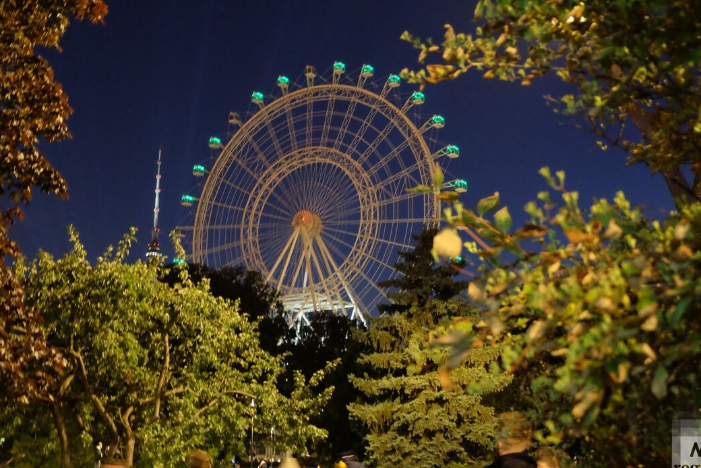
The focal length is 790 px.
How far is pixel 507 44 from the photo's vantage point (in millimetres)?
3108

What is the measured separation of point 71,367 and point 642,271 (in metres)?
13.7

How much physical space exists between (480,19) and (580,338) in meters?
1.69

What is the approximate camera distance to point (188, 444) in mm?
13844

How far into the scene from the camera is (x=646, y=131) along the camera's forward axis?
4277 millimetres

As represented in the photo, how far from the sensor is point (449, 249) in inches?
87.9

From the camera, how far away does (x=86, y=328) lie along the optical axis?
1425cm

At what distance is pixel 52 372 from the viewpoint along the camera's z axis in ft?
45.5

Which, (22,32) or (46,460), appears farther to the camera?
(46,460)

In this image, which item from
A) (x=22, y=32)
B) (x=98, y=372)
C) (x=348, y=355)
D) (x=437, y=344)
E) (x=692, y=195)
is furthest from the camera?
(x=348, y=355)

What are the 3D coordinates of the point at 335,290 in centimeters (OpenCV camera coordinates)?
(-70, 264, 3679)

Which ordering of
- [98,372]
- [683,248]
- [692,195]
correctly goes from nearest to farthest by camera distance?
[683,248]
[692,195]
[98,372]

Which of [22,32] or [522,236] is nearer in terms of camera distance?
[522,236]

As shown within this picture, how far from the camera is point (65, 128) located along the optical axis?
33.2 ft

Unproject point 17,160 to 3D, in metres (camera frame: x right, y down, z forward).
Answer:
(-3.97, -0.88, 9.44)

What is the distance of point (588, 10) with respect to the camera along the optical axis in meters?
2.69

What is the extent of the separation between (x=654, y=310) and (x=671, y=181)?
107 inches

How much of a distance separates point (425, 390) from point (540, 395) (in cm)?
2013

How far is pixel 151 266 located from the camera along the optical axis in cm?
1611

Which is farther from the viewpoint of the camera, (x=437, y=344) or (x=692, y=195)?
(x=692, y=195)

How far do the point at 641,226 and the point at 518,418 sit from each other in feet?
3.41

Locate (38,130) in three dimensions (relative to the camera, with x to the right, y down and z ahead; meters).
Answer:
(-3.86, -1.28, 9.77)

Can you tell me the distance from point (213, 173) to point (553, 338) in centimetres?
3924
